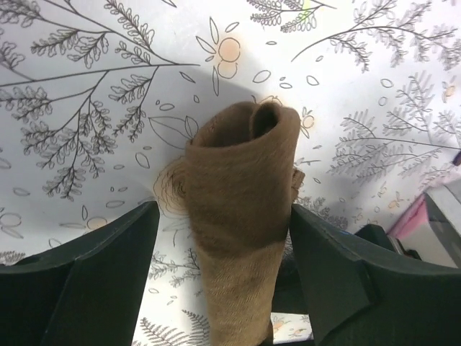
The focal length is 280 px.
From the wrist camera view, how far is the dark brown napkin at (242, 183) from the fingertips (centimeters)? Digits only.

2.9

